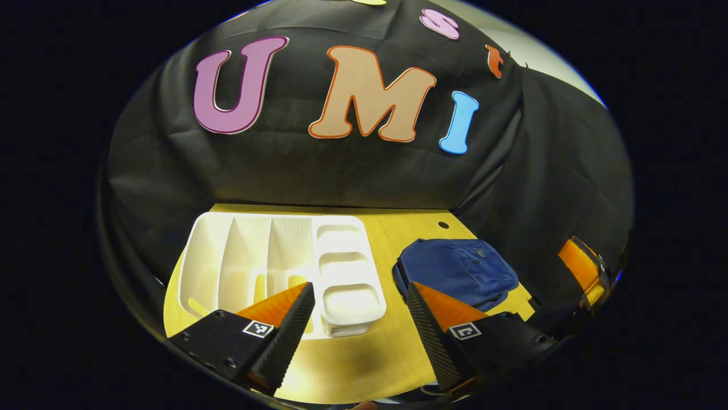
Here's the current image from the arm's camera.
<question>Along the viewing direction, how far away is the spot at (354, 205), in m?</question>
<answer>0.657 meters or so.</answer>
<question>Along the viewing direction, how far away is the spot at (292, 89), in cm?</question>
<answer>Around 32.7 centimeters.</answer>
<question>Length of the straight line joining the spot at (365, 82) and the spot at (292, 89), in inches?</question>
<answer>That's roughly 7.3 inches.</answer>
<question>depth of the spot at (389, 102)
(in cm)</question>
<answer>It's 41.0 centimeters away.</answer>
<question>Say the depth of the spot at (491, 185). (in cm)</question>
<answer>The camera is 75.2 centimeters from the spot at (491, 185).</answer>
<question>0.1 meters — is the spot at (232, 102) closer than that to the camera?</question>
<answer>nope</answer>
